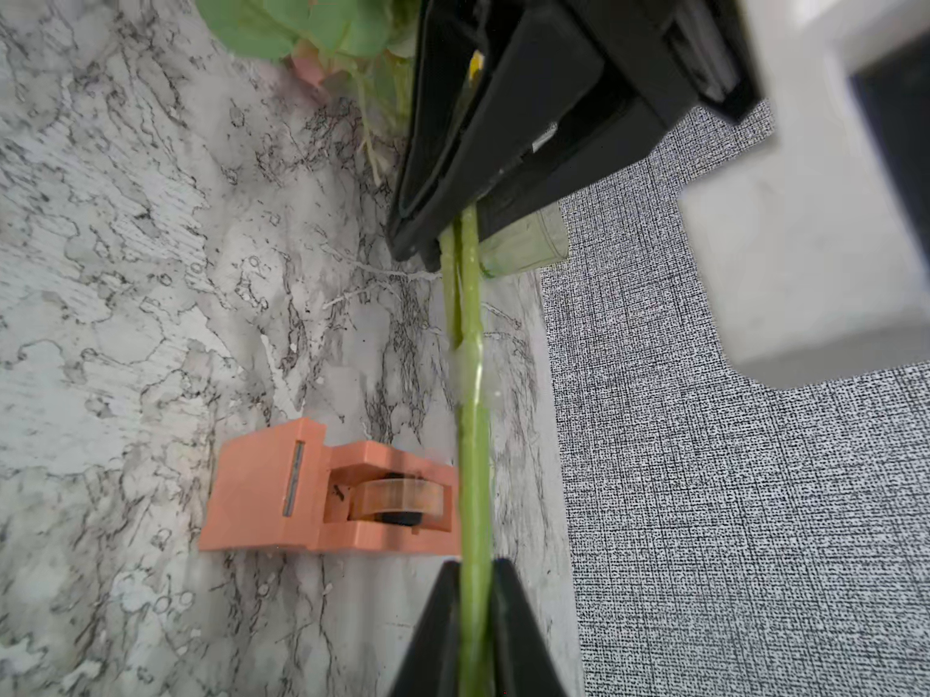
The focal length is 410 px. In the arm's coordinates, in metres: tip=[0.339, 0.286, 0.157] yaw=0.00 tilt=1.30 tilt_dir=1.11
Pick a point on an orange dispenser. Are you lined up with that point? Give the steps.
Orange dispenser: at (300, 494)
Where the gripper would land if lowered straight down: (168, 606)
Gap right in the picture ≈ 0.006 m
Gap up in the picture ≈ 0.033 m
Picture right, in the arm's axes = (cos(yaw), sin(yaw)) = (cos(0.00), sin(0.00)) = (1.000, 0.000)
Picture up, in the arm's axes = (-sin(yaw), cos(yaw)) = (0.000, 1.000)
Move = gap right * picture right + gap up * picture up = 0.006 * (1.000, 0.000) + 0.033 * (0.000, 1.000) = (0.006, 0.033) m
Target = tip + move = (0.339, 0.286) + (0.006, 0.033) = (0.345, 0.319) m
Length of the move = sqrt(0.006^2 + 0.033^2) = 0.034 m
Lined up (within 0.02 m)? 0.034 >= 0.02, so no
